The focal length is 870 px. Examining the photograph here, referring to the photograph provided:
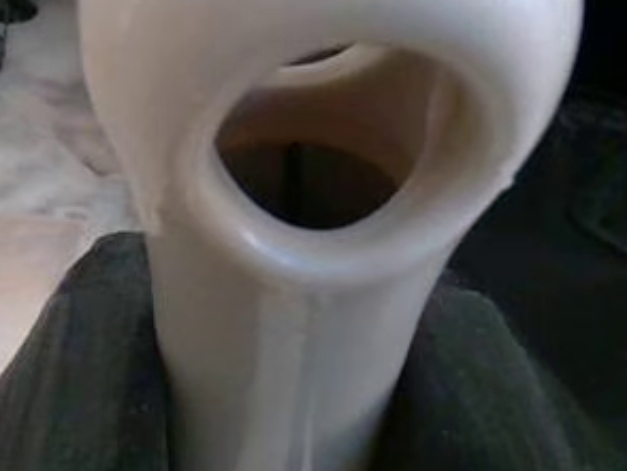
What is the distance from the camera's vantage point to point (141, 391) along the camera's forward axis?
0.220ft

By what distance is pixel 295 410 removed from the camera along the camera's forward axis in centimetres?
6.9

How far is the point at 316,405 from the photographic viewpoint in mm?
69

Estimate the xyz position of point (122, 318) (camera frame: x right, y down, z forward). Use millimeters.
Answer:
(-16, 7, 72)

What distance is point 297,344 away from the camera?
0.210ft

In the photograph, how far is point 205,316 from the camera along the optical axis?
0.06 metres

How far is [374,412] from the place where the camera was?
0.238 ft

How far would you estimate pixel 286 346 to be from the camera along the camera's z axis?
64 millimetres

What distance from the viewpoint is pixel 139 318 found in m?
0.07

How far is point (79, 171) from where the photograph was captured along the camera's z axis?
4.204ft
